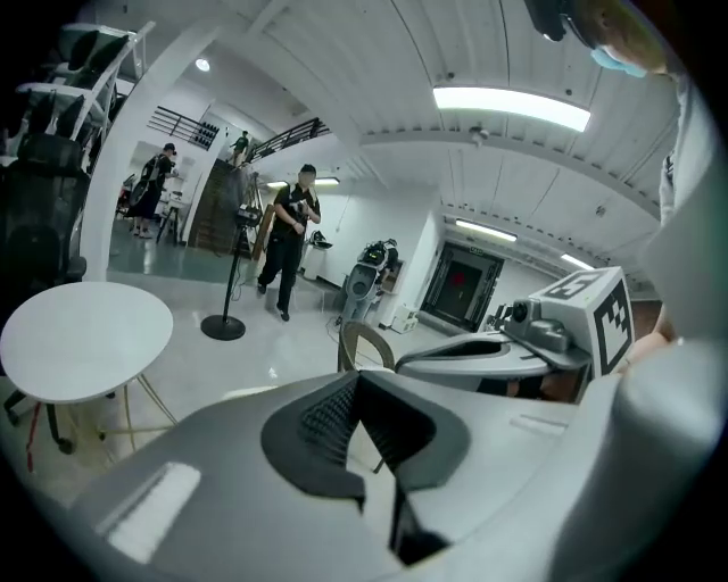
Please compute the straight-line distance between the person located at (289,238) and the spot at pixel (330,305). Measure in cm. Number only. 168.5
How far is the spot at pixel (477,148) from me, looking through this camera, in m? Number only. 1.349
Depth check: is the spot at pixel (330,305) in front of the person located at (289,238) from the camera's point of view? No
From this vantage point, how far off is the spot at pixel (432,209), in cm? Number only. 301.1
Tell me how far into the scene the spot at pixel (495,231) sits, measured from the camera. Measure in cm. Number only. 266.8
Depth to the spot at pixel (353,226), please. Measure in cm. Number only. 366.0
